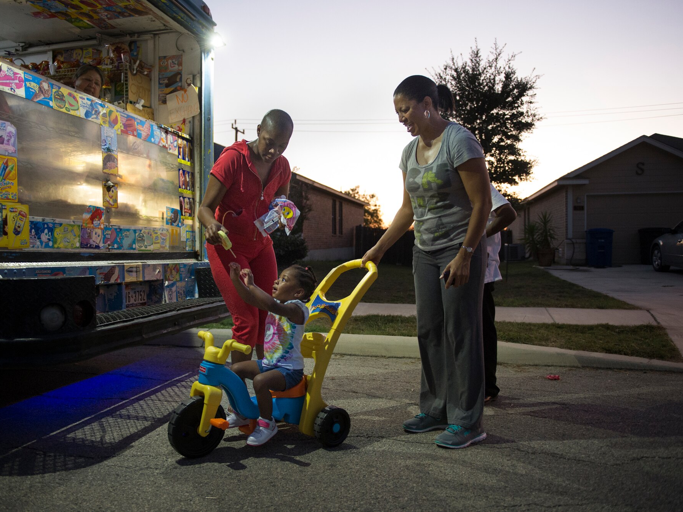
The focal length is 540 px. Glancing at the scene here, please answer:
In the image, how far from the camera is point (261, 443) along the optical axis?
2.95 meters

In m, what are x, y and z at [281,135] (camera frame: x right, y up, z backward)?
(-0.35, 0.70, -3.16)

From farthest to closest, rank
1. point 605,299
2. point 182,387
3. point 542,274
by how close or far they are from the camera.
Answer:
point 542,274
point 605,299
point 182,387

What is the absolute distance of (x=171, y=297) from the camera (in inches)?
189

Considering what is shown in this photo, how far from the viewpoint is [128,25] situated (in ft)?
17.3

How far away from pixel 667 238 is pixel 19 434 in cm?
1589

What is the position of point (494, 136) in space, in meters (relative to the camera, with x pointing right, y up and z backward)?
(5.87, 4.61, -21.09)

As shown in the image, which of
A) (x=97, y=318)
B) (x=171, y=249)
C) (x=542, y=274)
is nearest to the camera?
(x=97, y=318)

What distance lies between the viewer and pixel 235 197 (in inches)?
129

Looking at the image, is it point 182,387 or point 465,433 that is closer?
point 465,433

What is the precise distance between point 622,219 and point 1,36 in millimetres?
20629

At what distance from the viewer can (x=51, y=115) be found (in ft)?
12.2

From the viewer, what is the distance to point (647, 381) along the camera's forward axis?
4647 millimetres

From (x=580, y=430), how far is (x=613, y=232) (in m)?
18.3

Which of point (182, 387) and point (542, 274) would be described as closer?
point (182, 387)

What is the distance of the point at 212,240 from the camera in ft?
9.59

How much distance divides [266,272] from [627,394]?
2932mm

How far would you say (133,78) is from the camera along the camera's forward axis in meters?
5.27

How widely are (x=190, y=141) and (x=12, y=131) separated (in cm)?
214

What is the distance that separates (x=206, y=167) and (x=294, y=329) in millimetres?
3008

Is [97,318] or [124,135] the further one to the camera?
[124,135]

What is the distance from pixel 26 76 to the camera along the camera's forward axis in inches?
138

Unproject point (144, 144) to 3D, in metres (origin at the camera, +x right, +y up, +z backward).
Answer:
(-1.73, 0.98, -4.72)
